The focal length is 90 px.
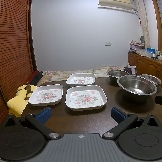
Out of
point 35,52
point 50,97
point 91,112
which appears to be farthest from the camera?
point 35,52

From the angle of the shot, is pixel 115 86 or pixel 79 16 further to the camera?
pixel 79 16

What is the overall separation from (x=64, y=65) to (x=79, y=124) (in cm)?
220.8

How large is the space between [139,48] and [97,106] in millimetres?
2326

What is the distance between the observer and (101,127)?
0.760 feet

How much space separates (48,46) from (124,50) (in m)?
1.98

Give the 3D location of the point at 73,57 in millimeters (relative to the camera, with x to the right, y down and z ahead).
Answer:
(-199, -583, 2286)

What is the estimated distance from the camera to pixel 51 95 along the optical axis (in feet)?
1.32

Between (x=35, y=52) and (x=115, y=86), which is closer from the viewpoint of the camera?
(x=115, y=86)

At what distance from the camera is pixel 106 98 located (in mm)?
325

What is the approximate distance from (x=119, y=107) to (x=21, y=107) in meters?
0.51

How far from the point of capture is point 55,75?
1.44m

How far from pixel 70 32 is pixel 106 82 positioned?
6.546 feet

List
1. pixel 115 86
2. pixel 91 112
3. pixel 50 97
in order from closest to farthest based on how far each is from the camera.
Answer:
pixel 91 112 < pixel 50 97 < pixel 115 86

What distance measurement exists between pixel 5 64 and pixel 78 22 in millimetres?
1917

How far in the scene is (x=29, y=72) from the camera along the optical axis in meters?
1.21

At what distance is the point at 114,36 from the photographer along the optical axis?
2.09 m

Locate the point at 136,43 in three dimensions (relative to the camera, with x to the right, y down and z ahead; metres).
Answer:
(1.368, -0.945, 1.875)

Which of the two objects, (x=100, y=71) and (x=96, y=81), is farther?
(x=100, y=71)

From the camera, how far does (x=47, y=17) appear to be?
6.044ft

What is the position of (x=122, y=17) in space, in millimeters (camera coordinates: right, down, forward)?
(1089, -1718, 1857)

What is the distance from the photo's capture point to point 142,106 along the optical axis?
0.28 meters

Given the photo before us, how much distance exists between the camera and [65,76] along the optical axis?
139.9cm
